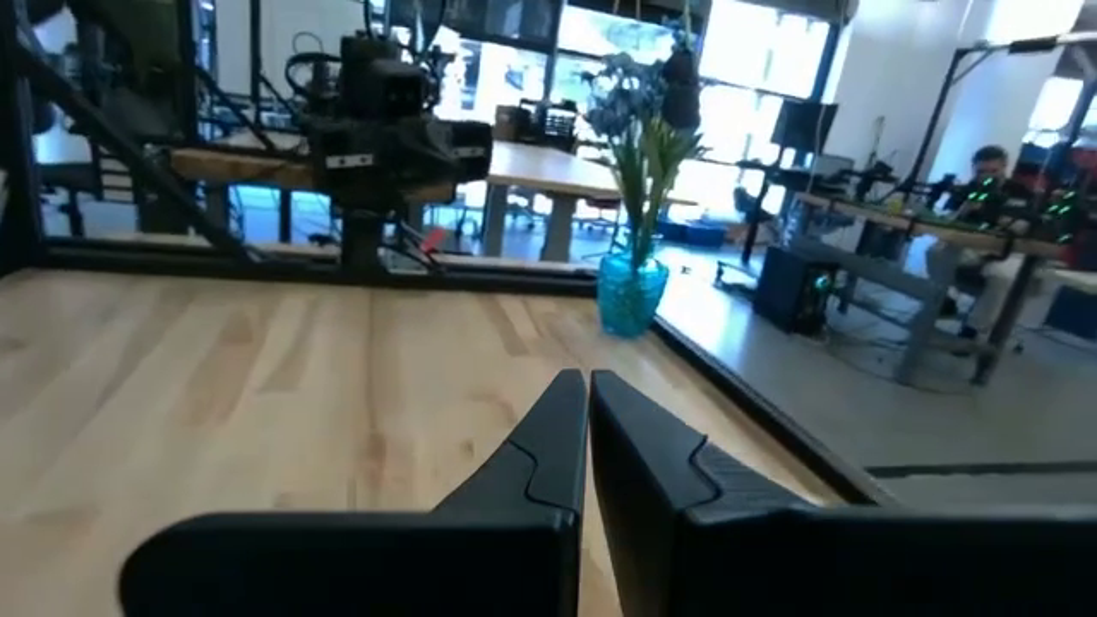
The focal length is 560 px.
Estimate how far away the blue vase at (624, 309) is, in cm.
68.5
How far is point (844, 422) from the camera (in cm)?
245.1
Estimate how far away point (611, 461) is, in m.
0.085
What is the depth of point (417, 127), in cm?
52.7
